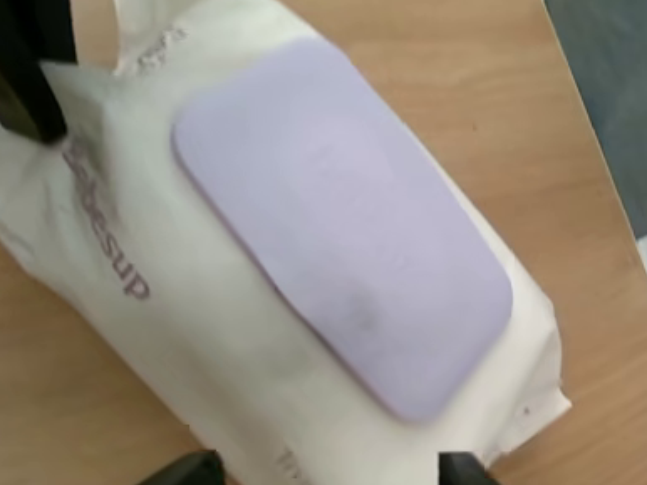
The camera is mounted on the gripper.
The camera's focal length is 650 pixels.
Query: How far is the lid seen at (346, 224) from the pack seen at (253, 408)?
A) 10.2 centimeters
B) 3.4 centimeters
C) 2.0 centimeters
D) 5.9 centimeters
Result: D) 5.9 centimeters
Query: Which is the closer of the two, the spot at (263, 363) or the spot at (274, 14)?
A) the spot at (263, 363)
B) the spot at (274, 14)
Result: A) the spot at (263, 363)
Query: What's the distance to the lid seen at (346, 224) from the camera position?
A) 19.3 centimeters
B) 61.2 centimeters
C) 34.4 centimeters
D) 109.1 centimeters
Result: A) 19.3 centimeters
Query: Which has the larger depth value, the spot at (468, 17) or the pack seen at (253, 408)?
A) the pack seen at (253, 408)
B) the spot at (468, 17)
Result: B) the spot at (468, 17)
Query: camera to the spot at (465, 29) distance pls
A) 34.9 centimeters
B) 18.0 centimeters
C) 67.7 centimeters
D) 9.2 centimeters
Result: A) 34.9 centimeters
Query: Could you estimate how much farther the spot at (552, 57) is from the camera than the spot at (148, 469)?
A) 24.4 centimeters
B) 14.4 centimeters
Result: B) 14.4 centimeters
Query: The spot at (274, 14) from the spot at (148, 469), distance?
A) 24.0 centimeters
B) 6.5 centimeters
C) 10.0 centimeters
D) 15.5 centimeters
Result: D) 15.5 centimeters
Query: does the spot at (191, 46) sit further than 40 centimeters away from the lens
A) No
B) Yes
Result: A) No
